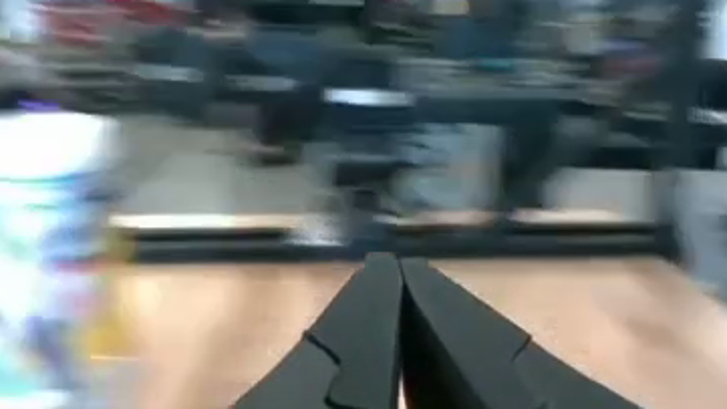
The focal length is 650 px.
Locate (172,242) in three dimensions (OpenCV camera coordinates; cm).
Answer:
(-22.6, 4.5, 76.4)

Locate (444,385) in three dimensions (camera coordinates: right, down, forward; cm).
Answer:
(0.9, 2.1, 7.6)

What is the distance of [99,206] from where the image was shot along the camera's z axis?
0.50 metres

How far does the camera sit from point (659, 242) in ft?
2.58

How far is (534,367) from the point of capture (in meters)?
0.07

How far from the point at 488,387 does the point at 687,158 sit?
2.537ft

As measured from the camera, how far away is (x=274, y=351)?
0.58 meters

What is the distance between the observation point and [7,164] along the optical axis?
438 mm

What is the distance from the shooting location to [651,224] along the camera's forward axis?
0.79m

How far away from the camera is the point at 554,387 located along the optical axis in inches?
2.56

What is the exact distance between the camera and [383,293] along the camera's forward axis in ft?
0.29

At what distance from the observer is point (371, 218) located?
782mm

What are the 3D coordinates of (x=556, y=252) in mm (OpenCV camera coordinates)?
(229, 57, 790)
